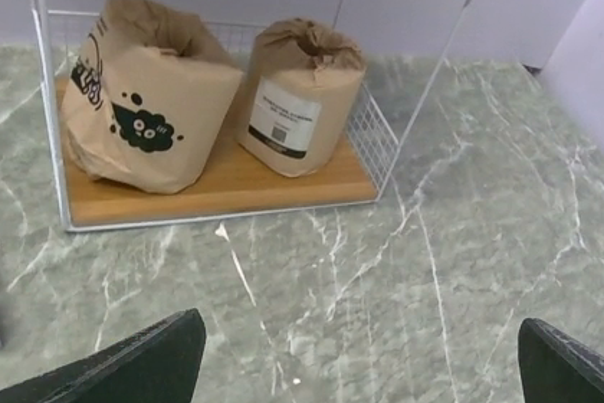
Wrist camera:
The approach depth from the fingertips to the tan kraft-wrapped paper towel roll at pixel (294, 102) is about 34.9 cm.
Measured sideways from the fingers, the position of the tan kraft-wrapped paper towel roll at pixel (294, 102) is 7.6 cm left.
